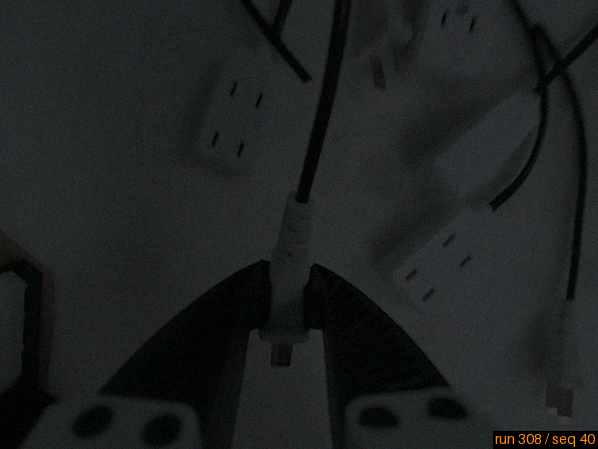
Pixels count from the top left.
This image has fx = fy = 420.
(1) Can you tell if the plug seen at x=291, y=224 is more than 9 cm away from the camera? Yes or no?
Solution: yes
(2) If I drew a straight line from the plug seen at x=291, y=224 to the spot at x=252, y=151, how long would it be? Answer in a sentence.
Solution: The plug seen at x=291, y=224 and the spot at x=252, y=151 are 9.1 cm apart.
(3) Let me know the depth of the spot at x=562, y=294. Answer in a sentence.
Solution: Seen from the camera, the spot at x=562, y=294 lies at a depth of 20.5 cm.
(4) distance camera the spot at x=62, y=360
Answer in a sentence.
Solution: The spot at x=62, y=360 sits 22.0 cm from the camera.
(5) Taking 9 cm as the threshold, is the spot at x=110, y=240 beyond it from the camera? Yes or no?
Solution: yes
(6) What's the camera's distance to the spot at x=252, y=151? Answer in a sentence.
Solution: The range from the camera to the spot at x=252, y=151 is 20.6 cm.
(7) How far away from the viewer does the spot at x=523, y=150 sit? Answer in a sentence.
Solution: Seen from the camera, the spot at x=523, y=150 lies at a depth of 19.9 cm.
